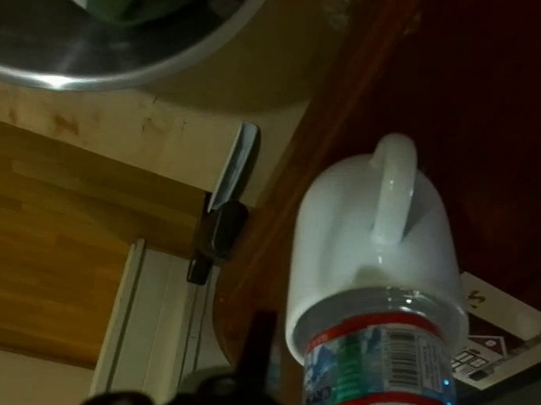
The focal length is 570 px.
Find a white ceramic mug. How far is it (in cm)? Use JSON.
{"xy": [371, 229], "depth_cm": 24.1}
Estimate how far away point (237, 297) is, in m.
0.410
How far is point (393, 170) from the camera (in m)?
0.222
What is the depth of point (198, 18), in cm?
29.9
